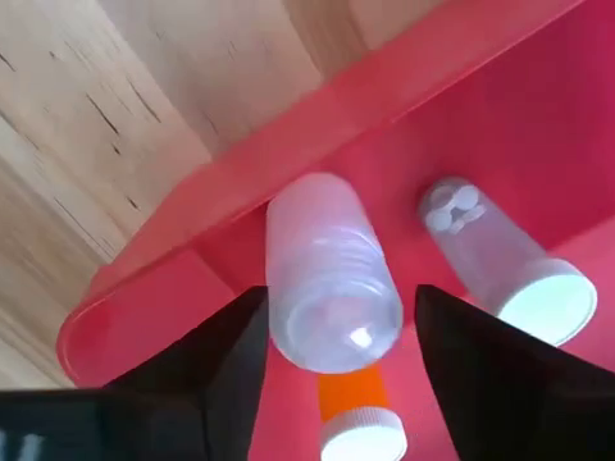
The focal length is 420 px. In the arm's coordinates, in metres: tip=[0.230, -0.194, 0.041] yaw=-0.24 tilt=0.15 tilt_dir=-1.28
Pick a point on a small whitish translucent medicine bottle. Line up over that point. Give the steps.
Small whitish translucent medicine bottle: pixel (335, 306)
Going straight down, the gripper lands at: (348, 300)
Error right in the picture ≈ -0.006 m
Error up in the picture ≈ 0.010 m
Picture right, in the arm's axes = (cos(yaw), sin(yaw)) = (cos(-0.24), sin(-0.24)) = (0.971, -0.238)
Picture up, in the arm's axes = (-sin(yaw), cos(yaw)) = (0.238, 0.971)
Move = error right × picture right + error up × picture up = -0.006 × (0.971, -0.238) + 0.010 × (0.238, 0.971) = (-0.003, 0.011) m
Goal = tip + move = (0.230, -0.194) + (-0.003, 0.011) = (0.227, -0.183) m
Length of the move = √((-0.003)² + 0.011²) = 0.011 m
Lined up before the move (within 0.02 m)? 0.011 < 0.02, so yes
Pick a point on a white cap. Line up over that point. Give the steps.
White cap: pixel (543, 302)
Going straight down, the gripper lands at: (348, 300)
Error right in the picture ≈ 0.049 m
Error up in the picture ≈ 0.003 m
Picture right, in the arm's axes = (cos(yaw), sin(yaw)) = (cos(-0.24), sin(-0.24)) = (0.971, -0.238)
Picture up, in the arm's axes = (-sin(yaw), cos(yaw)) = (0.238, 0.971)
Move = error right × picture right + error up × picture up = 0.049 × (0.971, -0.238) + 0.003 × (0.238, 0.971) = (0.048, -0.009) m
Goal = tip + move = (0.230, -0.194) + (0.048, -0.009) = (0.278, -0.203) m
Length of the move = √(0.048² + (-0.009)²) = 0.049 m
Lined up before the move (within 0.02 m)? 0.049 ≥ 0.02, so no
